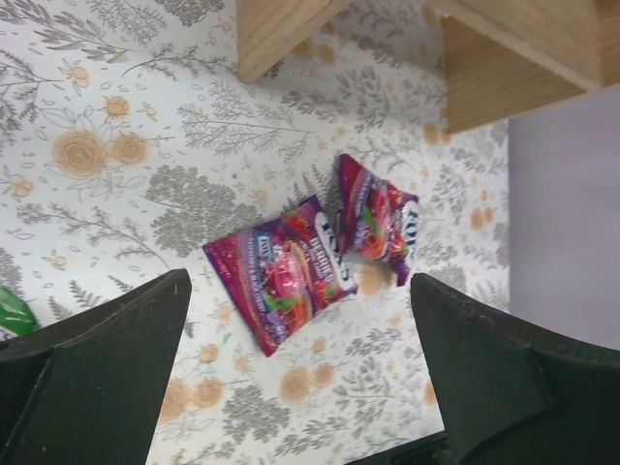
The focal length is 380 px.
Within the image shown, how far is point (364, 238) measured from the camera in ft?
1.454

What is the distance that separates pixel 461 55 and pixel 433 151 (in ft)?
0.545

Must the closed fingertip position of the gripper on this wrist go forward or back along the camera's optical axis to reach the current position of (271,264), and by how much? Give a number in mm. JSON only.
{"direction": "forward", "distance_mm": 247}

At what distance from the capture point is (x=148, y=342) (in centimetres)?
11.2

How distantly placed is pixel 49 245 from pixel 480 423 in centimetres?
33.5

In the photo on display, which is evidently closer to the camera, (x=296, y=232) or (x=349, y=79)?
(x=296, y=232)

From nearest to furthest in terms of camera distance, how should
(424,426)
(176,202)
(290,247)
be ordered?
(176,202) < (290,247) < (424,426)

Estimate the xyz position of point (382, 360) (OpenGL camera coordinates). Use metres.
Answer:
(0.110, -0.172, -0.521)

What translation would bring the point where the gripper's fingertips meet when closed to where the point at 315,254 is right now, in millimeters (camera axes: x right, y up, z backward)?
(16, -2, -272)

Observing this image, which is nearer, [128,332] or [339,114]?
[128,332]

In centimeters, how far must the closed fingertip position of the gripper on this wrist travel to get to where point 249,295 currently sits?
25.0

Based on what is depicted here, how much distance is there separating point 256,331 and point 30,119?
277 mm

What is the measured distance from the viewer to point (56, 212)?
31.3 cm

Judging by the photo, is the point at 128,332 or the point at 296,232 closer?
the point at 128,332

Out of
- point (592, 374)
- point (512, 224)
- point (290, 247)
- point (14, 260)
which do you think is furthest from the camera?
point (512, 224)

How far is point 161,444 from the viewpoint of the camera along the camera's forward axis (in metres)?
0.352

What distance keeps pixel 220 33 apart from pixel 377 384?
473mm

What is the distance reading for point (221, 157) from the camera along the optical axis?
0.400 meters

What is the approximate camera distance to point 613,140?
2.114 feet

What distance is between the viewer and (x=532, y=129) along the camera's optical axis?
2.459ft

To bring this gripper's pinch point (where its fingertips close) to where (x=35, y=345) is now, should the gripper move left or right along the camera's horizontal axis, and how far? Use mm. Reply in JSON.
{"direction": "left", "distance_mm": 52}

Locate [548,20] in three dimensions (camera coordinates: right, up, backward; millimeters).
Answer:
(248, 217, -378)

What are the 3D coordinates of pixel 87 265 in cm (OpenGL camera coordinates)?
(-18.5, -2.6, -32.5)

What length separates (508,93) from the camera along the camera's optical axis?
0.553m

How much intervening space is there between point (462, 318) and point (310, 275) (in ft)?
1.039

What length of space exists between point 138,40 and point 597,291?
2.564ft

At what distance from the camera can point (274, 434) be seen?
0.421m
